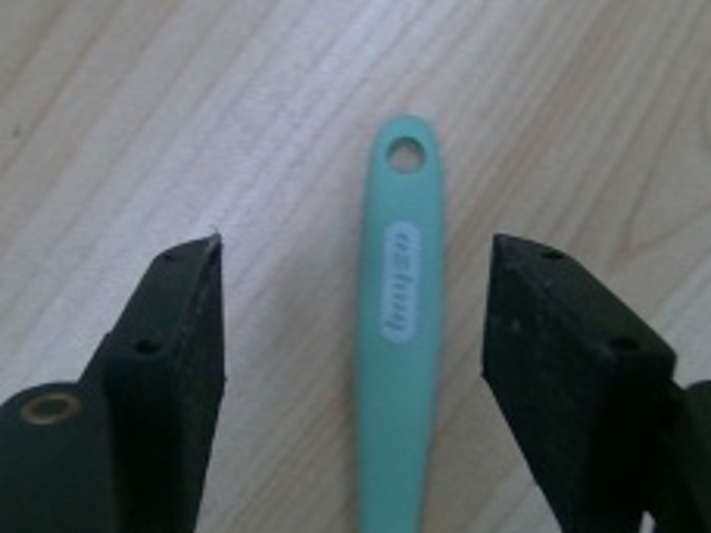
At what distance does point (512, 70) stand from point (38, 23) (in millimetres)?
106

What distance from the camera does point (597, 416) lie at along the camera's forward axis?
7.6 cm

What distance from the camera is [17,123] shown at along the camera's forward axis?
5.78 inches

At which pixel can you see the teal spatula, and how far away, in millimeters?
(397, 394), 142 millimeters

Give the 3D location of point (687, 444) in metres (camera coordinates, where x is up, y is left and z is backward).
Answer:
(-0.017, -0.032, -0.069)

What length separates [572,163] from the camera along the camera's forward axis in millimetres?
150

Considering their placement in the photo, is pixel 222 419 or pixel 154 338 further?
pixel 222 419

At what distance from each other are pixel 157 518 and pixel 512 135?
0.357 ft

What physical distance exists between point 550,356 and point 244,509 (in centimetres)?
9.1

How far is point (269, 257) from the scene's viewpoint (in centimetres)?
14.9

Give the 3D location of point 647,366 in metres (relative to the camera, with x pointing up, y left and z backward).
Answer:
(-0.010, -0.030, -0.073)

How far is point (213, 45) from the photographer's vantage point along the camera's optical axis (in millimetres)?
147

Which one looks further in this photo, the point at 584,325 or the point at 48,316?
the point at 48,316

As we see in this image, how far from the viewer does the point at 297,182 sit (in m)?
0.149

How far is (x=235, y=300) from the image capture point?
0.149 metres

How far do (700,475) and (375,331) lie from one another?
8.0 cm

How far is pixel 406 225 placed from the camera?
0.464 ft
